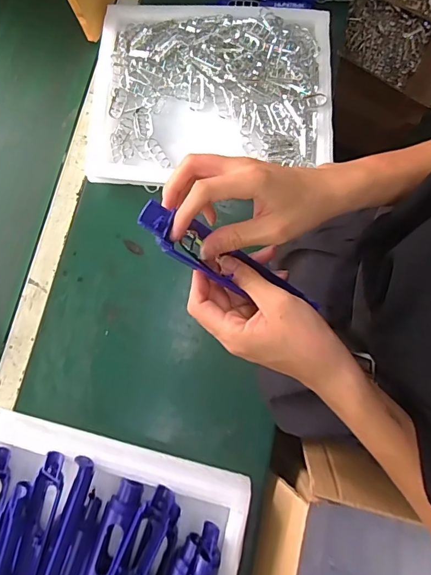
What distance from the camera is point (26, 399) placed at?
639 mm

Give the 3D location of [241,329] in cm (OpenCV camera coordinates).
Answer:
(1.7, 2.3, 35.7)

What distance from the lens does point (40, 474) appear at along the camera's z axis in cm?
60.7

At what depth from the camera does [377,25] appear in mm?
1021

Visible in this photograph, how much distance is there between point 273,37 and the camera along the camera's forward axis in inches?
22.22

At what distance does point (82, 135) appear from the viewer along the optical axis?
617mm

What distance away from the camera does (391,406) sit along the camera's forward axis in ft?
1.254

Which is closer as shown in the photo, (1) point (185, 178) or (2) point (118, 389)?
(1) point (185, 178)

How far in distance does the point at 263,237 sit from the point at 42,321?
0.417 metres

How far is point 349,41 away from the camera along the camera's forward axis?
1.033 m

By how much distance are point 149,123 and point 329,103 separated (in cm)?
26.5

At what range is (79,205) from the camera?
0.616 metres

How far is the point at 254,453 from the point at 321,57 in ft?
1.849

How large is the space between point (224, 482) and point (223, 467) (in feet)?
0.143

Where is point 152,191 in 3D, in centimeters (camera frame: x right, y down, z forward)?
(-9.7, -15.2, 62.4)

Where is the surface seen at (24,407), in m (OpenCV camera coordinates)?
(-0.266, 0.146, 0.640)

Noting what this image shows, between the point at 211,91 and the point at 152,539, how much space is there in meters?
0.577

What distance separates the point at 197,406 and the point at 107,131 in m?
0.409

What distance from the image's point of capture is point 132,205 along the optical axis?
624mm
